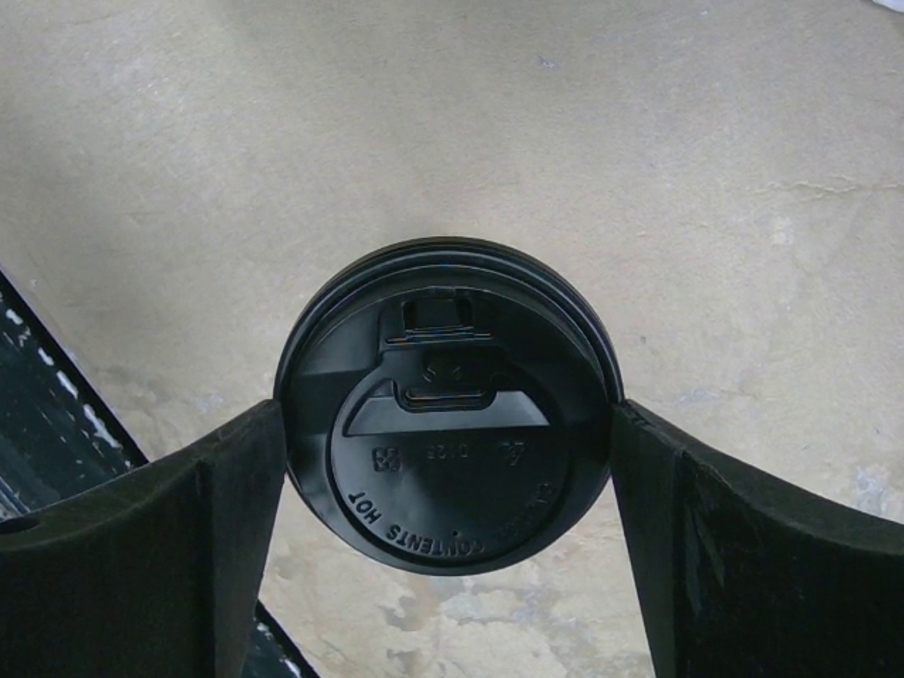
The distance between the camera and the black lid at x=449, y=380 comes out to 14 cm.
